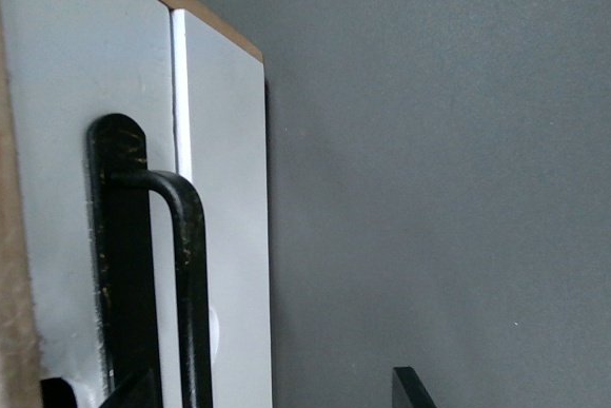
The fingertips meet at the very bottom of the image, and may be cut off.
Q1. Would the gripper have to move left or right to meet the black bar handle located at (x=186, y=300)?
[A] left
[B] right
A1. [A] left

